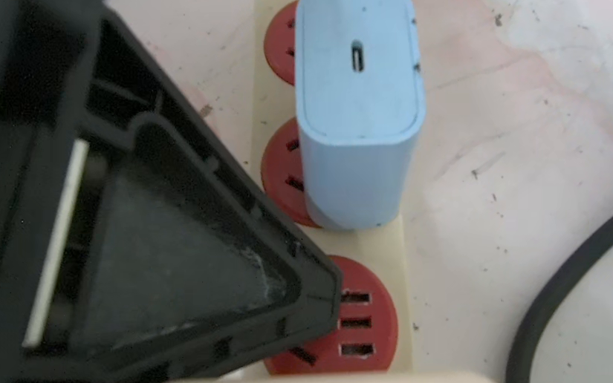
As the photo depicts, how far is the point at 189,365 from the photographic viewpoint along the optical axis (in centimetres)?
9.3

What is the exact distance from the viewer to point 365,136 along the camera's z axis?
117 mm

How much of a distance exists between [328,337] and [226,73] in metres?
0.12

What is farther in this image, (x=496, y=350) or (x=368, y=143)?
(x=496, y=350)

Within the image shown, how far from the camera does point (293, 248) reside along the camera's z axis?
0.367ft

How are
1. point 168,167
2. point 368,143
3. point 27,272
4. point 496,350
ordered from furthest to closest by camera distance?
point 496,350
point 368,143
point 168,167
point 27,272

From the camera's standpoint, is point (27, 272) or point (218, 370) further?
point (218, 370)

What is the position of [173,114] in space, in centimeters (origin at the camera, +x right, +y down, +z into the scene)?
(-2.3, -1.2, 8.9)

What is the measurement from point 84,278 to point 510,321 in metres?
0.13

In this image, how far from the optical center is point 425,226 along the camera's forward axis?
0.582ft

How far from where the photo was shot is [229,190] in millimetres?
103

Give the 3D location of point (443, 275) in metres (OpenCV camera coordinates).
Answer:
(0.047, 0.027, 0.169)

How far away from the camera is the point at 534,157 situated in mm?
188

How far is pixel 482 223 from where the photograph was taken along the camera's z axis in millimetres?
177

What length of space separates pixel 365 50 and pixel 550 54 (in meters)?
0.12

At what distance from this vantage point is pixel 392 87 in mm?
122

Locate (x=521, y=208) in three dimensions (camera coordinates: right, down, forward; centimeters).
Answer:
(7.8, 0.6, 17.9)

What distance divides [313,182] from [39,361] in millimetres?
82

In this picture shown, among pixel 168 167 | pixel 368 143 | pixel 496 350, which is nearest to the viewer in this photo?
pixel 168 167

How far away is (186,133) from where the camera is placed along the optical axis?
3.65 inches

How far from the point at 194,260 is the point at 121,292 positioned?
15 millimetres

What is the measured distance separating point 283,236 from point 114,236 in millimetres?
39
